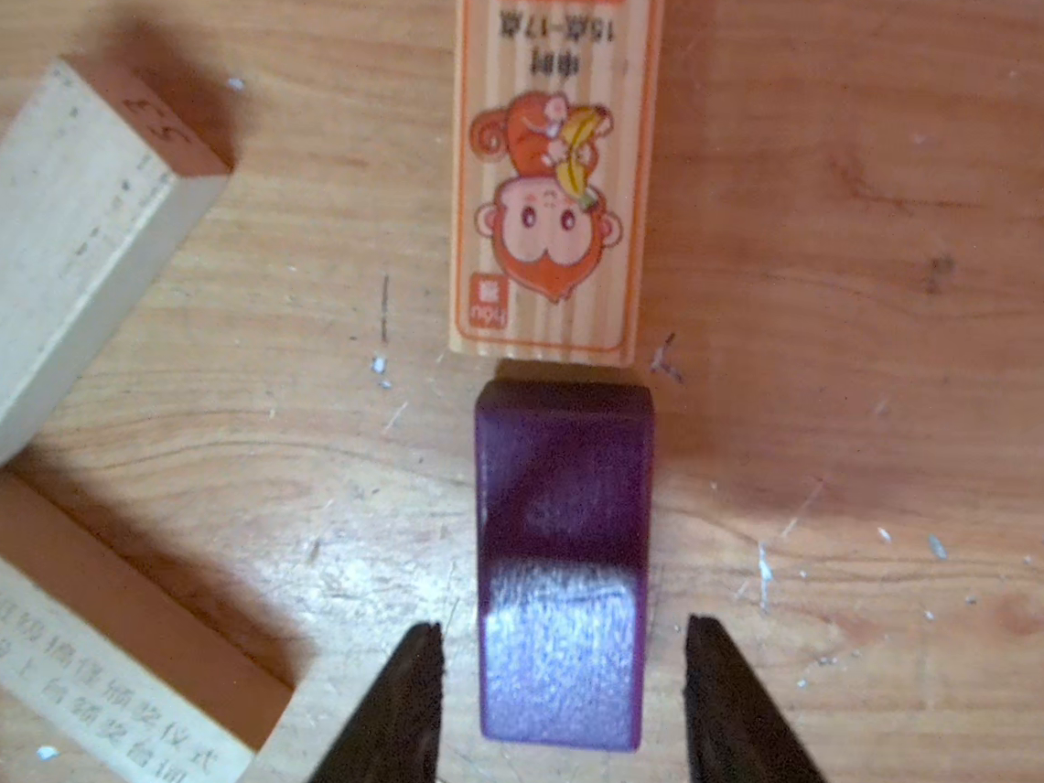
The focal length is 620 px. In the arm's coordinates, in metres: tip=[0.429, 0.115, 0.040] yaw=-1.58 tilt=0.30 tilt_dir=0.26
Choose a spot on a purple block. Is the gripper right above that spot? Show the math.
Purple block: pixel (561, 558)
Where the gripper would land: (571, 646)
Error right in the picture ~ -0.001 m
Error up in the picture ~ 0.015 m
Picture right, in the arm's axes = (cos(yaw), sin(yaw)) = (cos(-1.58), sin(-1.58)) = (-0.009, -1.000)
Picture up, in the arm's axes = (-sin(yaw), cos(yaw)) = (1.000, -0.009)
Move = error right * picture right + error up * picture up = -0.001 * (-0.009, -1.000) + 0.015 * (1.000, -0.009) = (0.015, 0.001) m
Target = tip + move = (0.429, 0.115) + (0.015, 0.001) = (0.444, 0.116) m
Length of the move = sqrt(0.015**2 + 0.001**2) = 0.015 m
Lined up (within 0.02 m)? 0.015 < 0.02, so yes
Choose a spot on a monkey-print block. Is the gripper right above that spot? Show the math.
Monkey-print block: pixel (558, 132)
Where the gripper would land: (571, 646)
Error right in the picture ~ -0.003 m
Error up in the picture ~ 0.075 m
Picture right, in the arm's axes = (cos(yaw), sin(yaw)) = (cos(-1.58), sin(-1.58)) = (-0.009, -1.000)
Picture up, in the arm's axes = (-sin(yaw), cos(yaw)) = (1.000, -0.009)
Move = error right * picture right + error up * picture up = -0.003 * (-0.009, -1.000) + 0.075 * (1.000, -0.009) = (0.075, 0.002) m
Target = tip + move = (0.429, 0.115) + (0.075, 0.002) = (0.504, 0.117) m
Length of the move = sqrt(0.075**2 + 0.002**2) = 0.075 m
Lined up (within 0.02 m)? 0.075 >= 0.02, so no
